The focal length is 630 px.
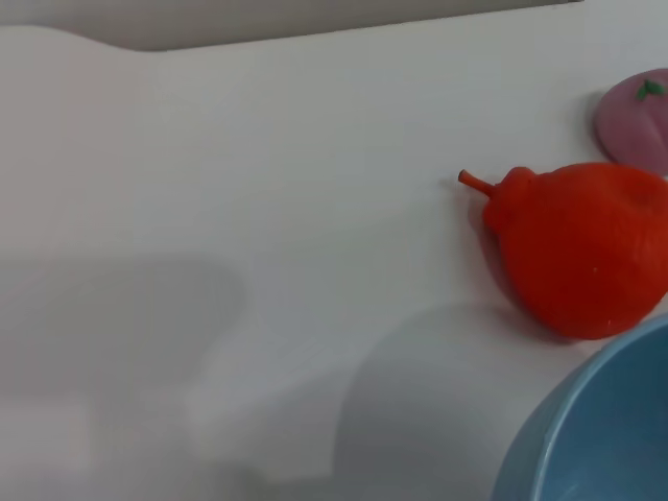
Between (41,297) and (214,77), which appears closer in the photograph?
(41,297)

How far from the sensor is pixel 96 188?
0.268 m

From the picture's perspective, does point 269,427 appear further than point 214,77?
No

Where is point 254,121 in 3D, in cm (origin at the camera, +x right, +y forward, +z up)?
(-3.5, 31.0, 6.4)

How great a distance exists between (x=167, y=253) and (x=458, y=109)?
186mm

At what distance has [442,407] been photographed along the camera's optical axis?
0.888ft

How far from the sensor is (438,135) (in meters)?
0.343

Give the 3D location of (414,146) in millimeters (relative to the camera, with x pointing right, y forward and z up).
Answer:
(46, 334, 56)

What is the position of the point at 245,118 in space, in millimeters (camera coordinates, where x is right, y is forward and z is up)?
(-39, 309, 66)

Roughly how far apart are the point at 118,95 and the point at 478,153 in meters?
0.186

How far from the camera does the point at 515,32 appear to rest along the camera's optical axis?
40.5 cm

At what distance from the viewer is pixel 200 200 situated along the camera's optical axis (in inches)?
11.04

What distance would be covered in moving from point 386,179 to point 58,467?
0.192m

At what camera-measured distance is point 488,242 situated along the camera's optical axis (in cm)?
32.0

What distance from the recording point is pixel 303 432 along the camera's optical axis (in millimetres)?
248

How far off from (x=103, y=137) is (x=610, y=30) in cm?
34.4

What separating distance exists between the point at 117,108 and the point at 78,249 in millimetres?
74

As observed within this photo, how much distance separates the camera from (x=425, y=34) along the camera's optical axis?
37.8 centimetres

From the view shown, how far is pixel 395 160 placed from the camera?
326 mm

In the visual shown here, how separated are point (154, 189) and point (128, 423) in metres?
0.100
